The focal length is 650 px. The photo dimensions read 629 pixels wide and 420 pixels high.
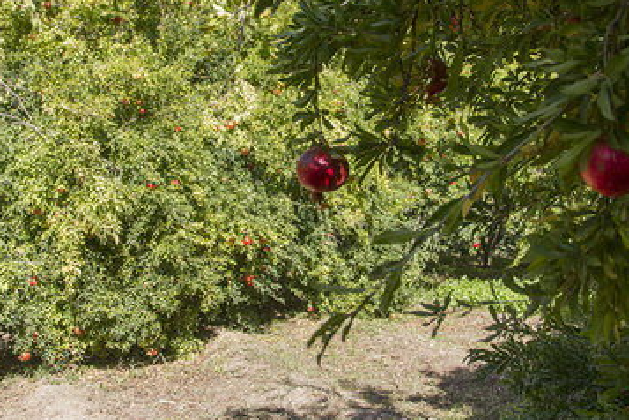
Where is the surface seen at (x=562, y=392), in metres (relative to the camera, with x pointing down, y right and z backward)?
(0.76, 1.04, -2.73)

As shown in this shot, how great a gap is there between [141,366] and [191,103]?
2.55 m

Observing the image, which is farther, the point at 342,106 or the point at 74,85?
the point at 342,106

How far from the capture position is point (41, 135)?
532 centimetres

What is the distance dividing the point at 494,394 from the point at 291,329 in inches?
96.4

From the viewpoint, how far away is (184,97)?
614 cm

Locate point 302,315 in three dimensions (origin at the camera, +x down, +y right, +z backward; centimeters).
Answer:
(125, -15, -778)

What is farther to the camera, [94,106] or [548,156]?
[94,106]

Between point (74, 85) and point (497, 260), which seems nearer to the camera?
point (74, 85)

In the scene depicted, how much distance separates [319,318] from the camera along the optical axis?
778 cm

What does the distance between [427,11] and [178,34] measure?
7.24m

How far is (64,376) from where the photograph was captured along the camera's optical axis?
19.0ft

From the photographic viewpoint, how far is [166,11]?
830 cm

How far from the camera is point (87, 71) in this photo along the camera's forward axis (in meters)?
5.56

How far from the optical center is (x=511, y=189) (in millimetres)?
1931

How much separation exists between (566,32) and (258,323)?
6583 millimetres

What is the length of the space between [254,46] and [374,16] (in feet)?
20.0

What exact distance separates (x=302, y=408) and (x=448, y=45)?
4031 millimetres

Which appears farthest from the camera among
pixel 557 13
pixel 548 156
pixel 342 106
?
pixel 342 106

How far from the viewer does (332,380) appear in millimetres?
5913

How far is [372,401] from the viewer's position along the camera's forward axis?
5.49 meters

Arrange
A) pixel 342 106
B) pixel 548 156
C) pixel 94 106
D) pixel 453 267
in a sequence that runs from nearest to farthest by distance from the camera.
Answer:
1. pixel 548 156
2. pixel 94 106
3. pixel 342 106
4. pixel 453 267

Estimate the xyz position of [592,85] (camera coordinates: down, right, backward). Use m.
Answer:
(-0.15, 0.34, -0.79)
